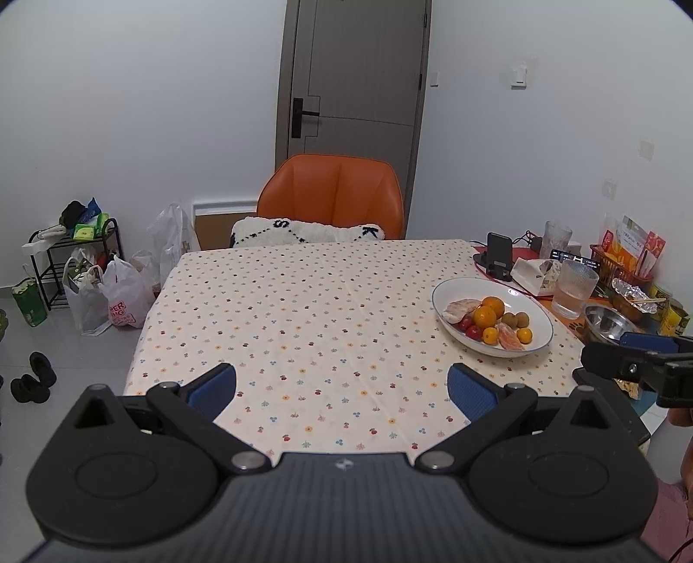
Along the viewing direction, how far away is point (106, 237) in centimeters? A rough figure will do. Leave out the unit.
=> 145
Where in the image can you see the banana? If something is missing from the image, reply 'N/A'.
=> N/A
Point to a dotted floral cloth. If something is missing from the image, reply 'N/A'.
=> (303, 312)
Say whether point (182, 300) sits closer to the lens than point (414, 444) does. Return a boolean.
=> false
